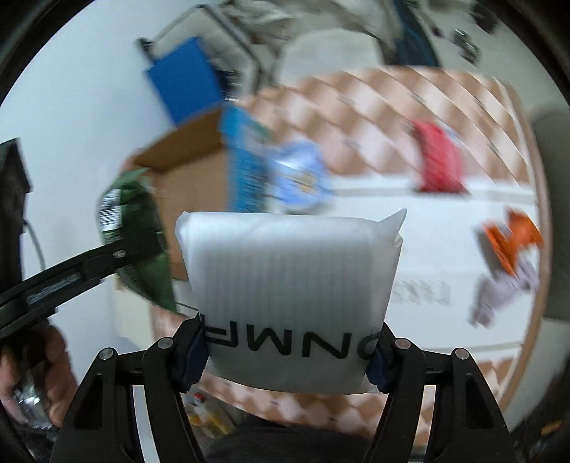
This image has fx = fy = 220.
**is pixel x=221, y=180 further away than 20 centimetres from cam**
Yes.

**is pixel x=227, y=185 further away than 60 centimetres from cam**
No.

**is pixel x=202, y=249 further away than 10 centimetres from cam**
No.

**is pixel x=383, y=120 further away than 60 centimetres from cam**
No.

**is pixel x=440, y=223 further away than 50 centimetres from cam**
No.

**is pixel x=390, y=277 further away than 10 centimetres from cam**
No.

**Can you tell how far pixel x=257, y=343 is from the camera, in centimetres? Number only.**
8.3

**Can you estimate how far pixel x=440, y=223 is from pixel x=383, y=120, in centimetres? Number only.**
16.1

